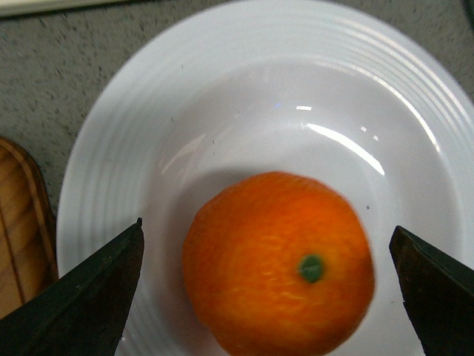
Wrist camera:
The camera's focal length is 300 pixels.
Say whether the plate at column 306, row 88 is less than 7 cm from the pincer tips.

No.

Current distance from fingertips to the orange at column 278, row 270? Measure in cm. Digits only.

1.9

